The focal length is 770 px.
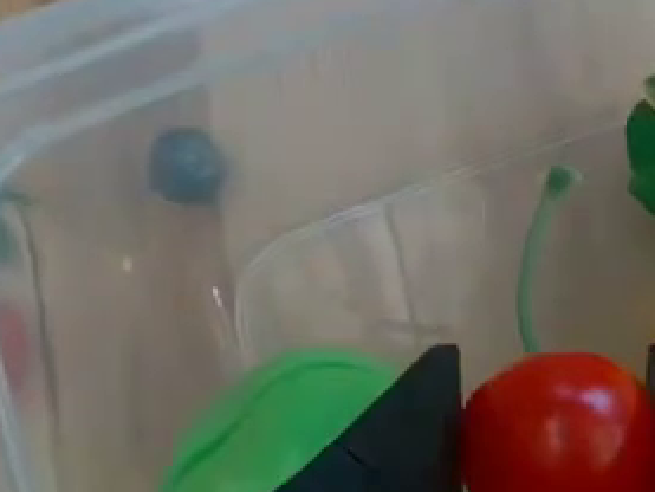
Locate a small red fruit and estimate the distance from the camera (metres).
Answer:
(563, 460), 0.080 metres

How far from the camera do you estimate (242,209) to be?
16.7 cm

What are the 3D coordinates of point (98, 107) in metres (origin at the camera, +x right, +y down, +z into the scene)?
(-0.047, -0.029, 0.176)

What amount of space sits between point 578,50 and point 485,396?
0.094 meters

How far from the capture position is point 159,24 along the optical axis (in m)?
0.174

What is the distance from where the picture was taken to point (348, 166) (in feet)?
0.532

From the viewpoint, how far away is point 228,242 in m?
0.167

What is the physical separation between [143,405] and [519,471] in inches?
4.14

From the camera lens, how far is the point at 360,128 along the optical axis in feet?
0.532

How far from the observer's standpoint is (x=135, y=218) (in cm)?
17.2

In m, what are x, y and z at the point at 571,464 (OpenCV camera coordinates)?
(0.026, 0.024, 0.079)

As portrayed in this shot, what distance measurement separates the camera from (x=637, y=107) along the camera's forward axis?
13.5cm

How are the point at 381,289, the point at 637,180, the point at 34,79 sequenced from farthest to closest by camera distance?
the point at 34,79 > the point at 381,289 > the point at 637,180

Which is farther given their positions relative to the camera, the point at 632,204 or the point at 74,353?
the point at 74,353

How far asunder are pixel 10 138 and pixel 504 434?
13.6cm

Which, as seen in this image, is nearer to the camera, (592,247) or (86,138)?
(592,247)

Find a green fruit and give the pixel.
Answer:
(275, 450)

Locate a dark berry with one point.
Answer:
[187,166]

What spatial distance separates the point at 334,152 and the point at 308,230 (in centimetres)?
1.7

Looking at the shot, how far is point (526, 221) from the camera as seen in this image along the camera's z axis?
15.3 cm
